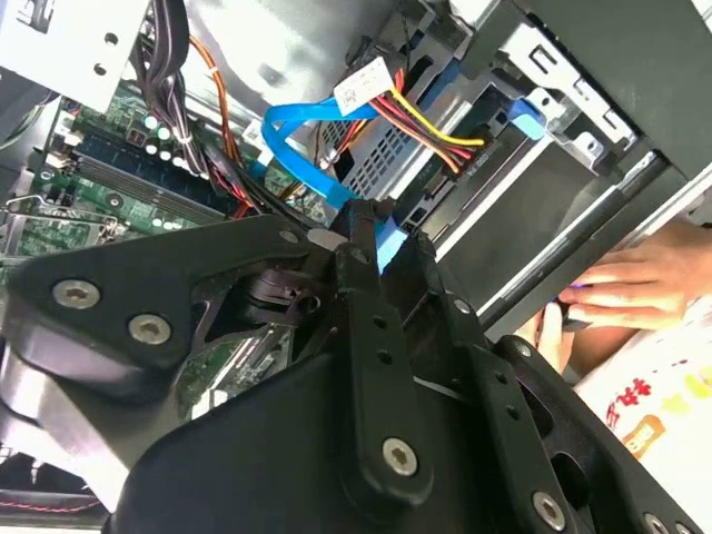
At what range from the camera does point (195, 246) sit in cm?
9.0

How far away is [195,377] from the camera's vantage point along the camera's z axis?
0.388m

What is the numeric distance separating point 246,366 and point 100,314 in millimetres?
399

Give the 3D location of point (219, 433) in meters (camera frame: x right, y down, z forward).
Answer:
(-0.019, 0.024, 0.062)

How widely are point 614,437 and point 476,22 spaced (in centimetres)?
12.6

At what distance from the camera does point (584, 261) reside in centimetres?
21.8

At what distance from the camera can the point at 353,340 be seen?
0.081m

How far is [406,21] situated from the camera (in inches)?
10.26

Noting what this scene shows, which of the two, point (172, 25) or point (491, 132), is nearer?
point (172, 25)

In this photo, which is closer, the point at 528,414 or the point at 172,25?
the point at 528,414

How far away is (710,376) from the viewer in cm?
58.0

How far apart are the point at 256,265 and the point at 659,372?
71.8 cm

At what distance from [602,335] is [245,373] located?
1.815 feet

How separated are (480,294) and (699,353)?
0.546m

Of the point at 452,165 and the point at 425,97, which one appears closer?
the point at 452,165

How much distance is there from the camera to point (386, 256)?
21.1cm

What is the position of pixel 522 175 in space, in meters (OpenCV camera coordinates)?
(0.102, -0.054, 0.267)

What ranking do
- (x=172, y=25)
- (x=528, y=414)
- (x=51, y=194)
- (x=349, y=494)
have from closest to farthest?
(x=349, y=494) < (x=528, y=414) < (x=172, y=25) < (x=51, y=194)

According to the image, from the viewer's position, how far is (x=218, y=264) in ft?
0.289

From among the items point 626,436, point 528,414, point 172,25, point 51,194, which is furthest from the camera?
point 626,436

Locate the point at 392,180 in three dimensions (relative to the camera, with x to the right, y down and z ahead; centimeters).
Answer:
(1.8, -4.0, 20.8)

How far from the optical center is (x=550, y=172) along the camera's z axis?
24.6cm

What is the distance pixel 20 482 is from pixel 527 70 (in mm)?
373
